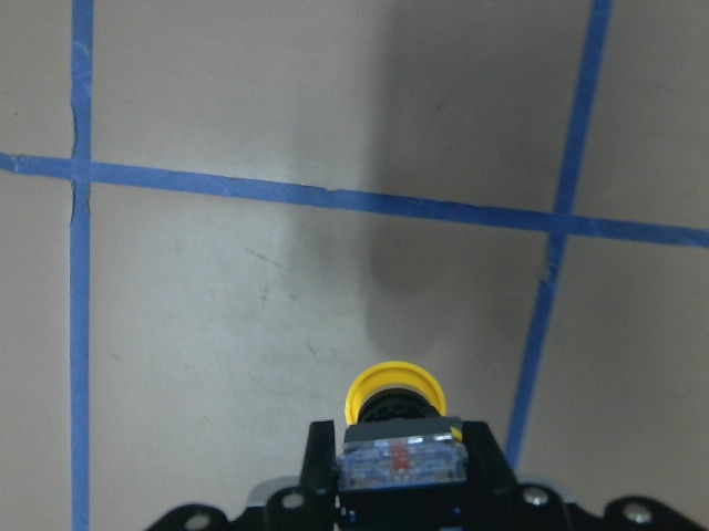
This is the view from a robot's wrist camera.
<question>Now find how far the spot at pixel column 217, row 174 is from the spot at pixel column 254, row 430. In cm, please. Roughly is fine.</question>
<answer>14 cm</answer>
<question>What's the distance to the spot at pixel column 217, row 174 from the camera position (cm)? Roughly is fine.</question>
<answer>25 cm</answer>
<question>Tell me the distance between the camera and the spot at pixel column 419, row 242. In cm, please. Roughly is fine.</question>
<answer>26 cm</answer>
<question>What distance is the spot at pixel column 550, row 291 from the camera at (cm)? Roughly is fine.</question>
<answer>27 cm</answer>
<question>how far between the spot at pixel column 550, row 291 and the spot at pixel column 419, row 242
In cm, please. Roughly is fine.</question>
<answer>7 cm</answer>
